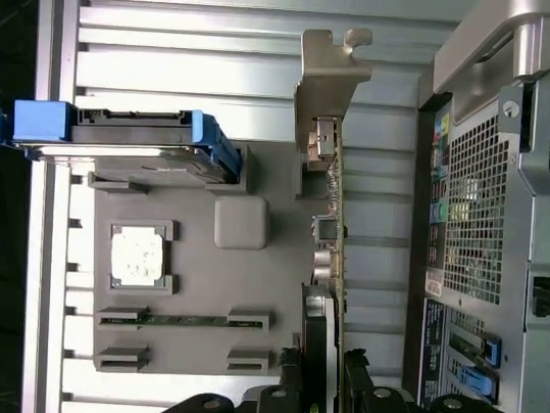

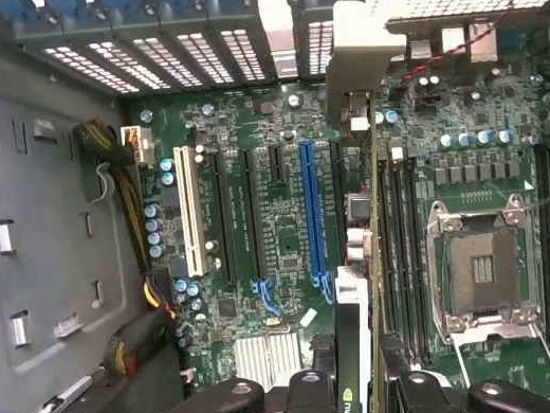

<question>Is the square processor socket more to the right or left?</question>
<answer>right</answer>
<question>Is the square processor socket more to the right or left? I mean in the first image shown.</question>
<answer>left</answer>
